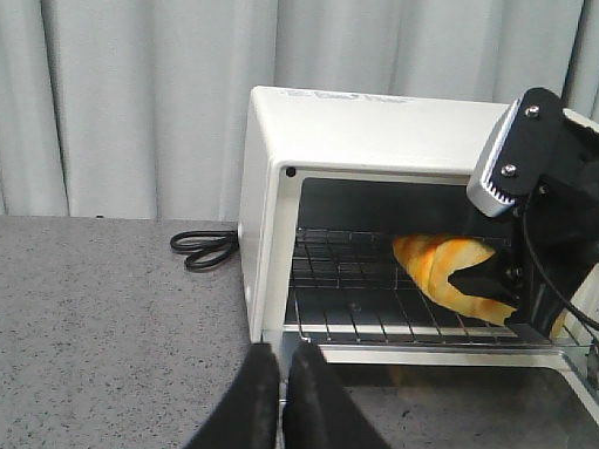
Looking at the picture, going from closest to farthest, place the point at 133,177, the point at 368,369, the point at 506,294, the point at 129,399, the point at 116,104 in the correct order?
the point at 506,294, the point at 129,399, the point at 368,369, the point at 116,104, the point at 133,177

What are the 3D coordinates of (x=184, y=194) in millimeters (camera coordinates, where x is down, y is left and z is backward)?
(-39, 146, -731)

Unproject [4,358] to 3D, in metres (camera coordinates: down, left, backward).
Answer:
(0.111, 0.246, -0.481)

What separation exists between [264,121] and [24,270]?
0.309 meters

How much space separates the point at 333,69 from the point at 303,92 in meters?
0.134

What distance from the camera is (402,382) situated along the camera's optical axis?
511mm

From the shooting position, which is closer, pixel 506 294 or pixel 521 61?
pixel 506 294

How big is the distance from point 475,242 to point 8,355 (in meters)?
0.398

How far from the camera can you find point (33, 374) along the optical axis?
469mm

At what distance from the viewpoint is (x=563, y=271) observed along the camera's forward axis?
344 millimetres

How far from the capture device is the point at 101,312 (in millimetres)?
550

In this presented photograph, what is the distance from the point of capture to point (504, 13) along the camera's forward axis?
2.298ft

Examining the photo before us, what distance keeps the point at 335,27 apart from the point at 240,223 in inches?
10.12

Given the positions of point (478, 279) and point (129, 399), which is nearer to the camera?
point (478, 279)

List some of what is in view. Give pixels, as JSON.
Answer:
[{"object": "black coiled cord", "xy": [204, 247]}]

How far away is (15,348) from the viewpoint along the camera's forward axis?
0.492m

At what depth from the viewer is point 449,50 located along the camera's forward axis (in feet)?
2.277

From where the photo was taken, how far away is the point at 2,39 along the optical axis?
0.601 metres
